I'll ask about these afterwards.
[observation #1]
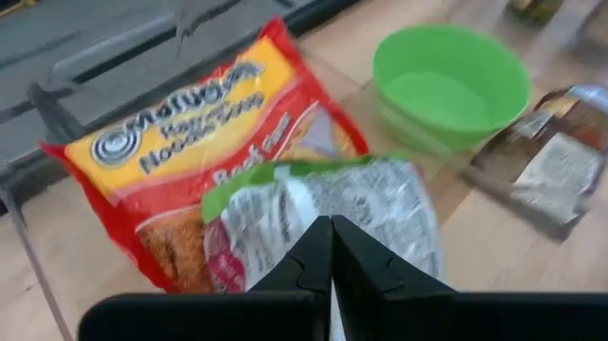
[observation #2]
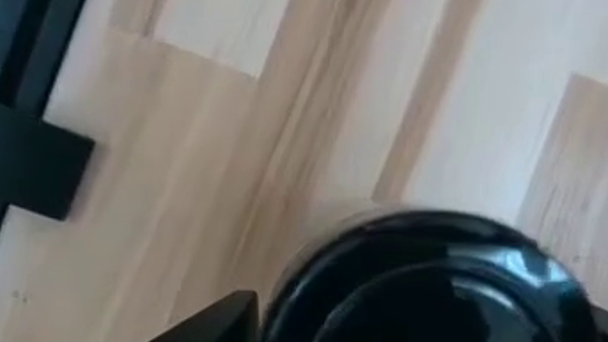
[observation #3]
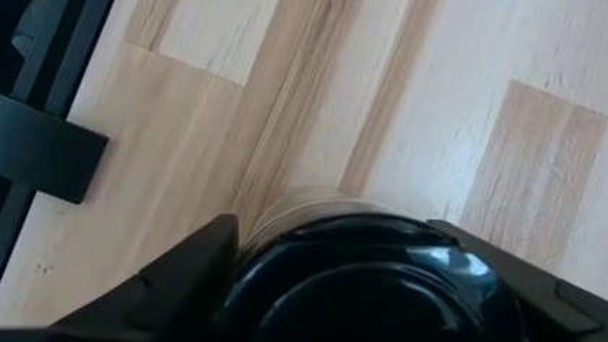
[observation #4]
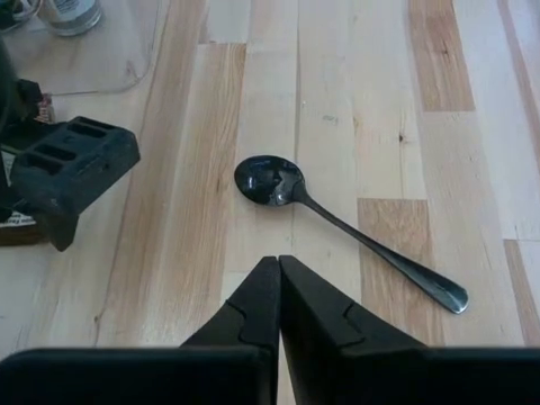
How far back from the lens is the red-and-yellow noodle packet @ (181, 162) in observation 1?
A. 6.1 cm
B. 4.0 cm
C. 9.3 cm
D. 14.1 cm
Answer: D
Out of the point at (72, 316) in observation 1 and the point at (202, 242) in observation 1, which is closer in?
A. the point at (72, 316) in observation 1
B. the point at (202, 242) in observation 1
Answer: B
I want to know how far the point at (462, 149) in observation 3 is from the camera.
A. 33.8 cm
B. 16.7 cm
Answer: B
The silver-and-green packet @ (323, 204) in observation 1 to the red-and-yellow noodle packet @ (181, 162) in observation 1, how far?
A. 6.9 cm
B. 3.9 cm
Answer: A
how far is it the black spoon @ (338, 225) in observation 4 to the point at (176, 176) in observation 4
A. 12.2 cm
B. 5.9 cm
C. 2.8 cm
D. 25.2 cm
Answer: A
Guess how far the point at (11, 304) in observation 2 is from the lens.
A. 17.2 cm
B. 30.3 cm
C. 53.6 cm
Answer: A
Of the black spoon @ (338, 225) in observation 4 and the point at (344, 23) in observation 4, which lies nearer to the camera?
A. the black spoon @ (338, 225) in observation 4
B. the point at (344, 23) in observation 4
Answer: A
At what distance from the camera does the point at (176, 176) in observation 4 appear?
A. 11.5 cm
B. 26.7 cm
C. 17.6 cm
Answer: B
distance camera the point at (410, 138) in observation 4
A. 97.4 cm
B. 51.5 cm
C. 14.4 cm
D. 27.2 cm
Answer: D
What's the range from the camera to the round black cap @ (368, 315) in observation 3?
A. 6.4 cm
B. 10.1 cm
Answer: A
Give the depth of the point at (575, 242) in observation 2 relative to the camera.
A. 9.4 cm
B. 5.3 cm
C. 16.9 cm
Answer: C
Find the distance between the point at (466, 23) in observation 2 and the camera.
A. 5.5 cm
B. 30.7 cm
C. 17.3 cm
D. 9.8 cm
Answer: C
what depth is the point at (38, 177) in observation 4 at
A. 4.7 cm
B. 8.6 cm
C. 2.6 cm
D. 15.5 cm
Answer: D
